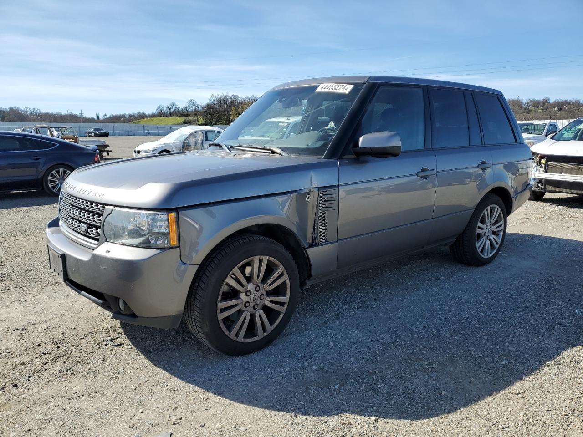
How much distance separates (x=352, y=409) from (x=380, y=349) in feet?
2.47

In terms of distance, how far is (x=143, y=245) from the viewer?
108 inches

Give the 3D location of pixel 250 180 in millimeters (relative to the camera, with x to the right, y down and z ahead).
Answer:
(-274, -252, 3061)

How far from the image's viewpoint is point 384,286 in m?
4.61

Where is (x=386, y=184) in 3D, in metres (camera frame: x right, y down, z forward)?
(0.81, -0.29, 3.85)

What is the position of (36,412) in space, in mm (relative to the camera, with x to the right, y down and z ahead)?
(-1465, 1115, 2617)

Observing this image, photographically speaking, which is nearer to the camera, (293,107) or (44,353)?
(44,353)

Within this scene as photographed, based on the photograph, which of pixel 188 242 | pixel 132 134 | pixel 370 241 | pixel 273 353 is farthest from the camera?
pixel 132 134

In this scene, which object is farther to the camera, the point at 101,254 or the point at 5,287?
the point at 5,287

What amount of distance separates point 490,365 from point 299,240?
159 cm

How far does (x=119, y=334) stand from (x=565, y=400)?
3.11 m

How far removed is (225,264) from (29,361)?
61.0 inches

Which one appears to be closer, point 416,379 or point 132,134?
point 416,379

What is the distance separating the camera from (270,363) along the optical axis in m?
3.15

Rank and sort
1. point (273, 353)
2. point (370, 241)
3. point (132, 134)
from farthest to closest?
point (132, 134) > point (370, 241) > point (273, 353)

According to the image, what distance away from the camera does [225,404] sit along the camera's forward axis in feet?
8.91

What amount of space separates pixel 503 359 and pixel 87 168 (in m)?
3.50

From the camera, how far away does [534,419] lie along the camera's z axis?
2.60m

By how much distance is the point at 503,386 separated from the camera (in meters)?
2.91

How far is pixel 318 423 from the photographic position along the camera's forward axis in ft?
8.37

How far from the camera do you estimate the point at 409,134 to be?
4.23 m

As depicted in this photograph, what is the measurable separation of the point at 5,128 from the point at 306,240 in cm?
5843

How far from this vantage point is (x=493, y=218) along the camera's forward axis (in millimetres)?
5305
